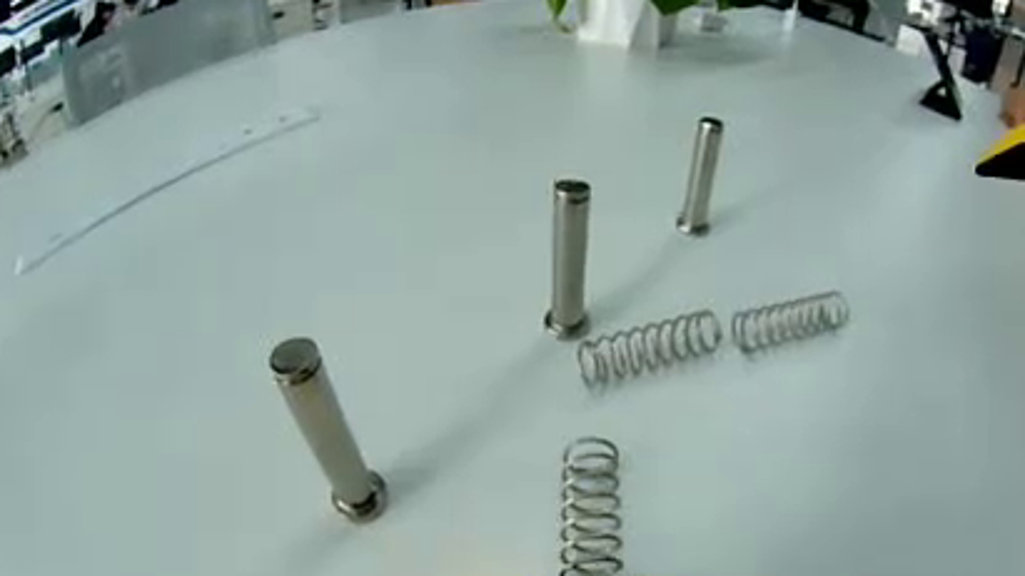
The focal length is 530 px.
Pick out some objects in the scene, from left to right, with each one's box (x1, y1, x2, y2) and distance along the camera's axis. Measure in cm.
metal pin: [269, 339, 387, 524], 9.9 cm
metal pin: [544, 180, 591, 339], 15.7 cm
metal pin: [676, 117, 723, 237], 24.9 cm

